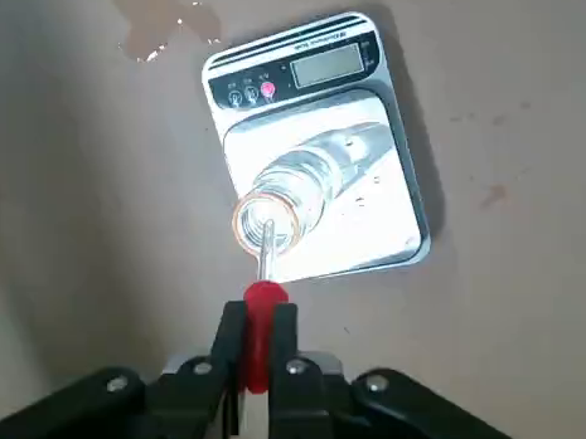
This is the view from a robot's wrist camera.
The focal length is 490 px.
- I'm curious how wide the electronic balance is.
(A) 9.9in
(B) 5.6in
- (B)
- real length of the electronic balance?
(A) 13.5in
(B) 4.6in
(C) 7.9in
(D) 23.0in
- (C)
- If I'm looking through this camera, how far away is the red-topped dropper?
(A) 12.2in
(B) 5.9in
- (B)
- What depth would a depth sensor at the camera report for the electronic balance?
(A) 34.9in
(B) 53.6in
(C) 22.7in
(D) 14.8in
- (D)
